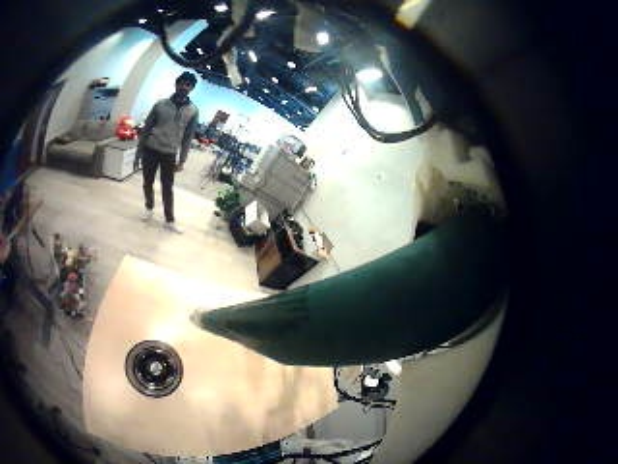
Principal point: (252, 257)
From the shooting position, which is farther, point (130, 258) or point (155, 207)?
point (155, 207)

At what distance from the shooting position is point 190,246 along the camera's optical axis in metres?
1.68

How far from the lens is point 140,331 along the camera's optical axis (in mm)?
387

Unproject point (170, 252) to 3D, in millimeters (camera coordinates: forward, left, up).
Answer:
(1472, 899, 54)

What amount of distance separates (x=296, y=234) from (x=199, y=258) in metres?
1.19

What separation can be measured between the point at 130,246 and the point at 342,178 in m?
2.70

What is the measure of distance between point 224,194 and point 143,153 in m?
1.06

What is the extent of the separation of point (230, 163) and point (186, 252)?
3478 mm

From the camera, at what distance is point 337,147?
5.775 feet

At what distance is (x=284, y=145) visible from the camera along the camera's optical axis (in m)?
1.65

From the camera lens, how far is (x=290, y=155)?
1688 millimetres

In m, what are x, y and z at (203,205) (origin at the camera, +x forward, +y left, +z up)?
(2.375, 0.846, 0.900)

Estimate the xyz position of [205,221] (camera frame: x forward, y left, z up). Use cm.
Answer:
(213.2, 71.6, 55.4)

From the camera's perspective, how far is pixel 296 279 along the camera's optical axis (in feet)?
6.21

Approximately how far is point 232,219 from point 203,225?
475 millimetres

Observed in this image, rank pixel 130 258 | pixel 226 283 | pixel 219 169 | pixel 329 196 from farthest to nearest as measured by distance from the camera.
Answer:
pixel 219 169 > pixel 329 196 > pixel 226 283 > pixel 130 258

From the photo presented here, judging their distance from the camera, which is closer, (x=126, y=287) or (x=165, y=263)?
(x=126, y=287)

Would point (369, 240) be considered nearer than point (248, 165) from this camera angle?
Yes

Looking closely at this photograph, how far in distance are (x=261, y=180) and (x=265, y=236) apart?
835 millimetres

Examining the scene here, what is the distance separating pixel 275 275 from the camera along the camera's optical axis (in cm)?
178.6

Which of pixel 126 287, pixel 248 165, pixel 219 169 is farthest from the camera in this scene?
pixel 248 165

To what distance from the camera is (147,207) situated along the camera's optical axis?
1.50 meters

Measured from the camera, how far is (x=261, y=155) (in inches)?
89.72
